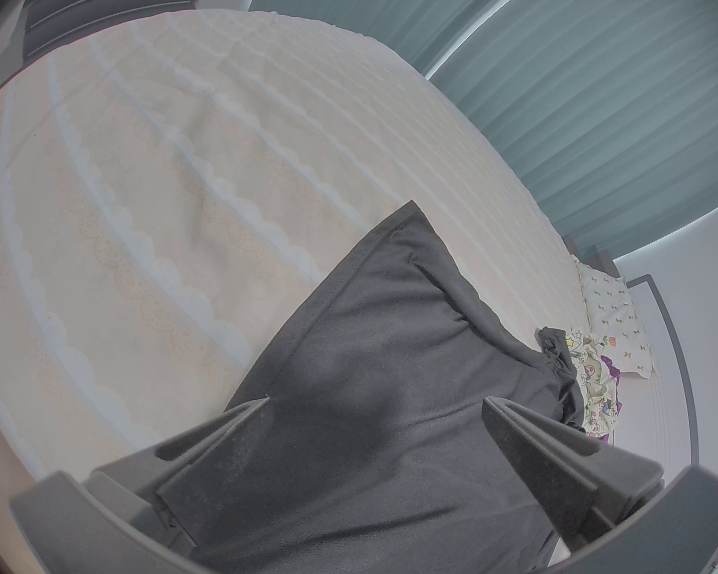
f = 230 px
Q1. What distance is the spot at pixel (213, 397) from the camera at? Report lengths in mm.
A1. 107

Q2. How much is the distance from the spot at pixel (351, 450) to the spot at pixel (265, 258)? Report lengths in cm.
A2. 14.1

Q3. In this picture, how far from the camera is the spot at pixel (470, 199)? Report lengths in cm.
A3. 39.2

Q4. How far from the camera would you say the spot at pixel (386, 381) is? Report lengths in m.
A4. 0.163

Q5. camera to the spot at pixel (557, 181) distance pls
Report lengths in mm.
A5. 1047

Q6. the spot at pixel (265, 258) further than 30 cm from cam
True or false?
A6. false

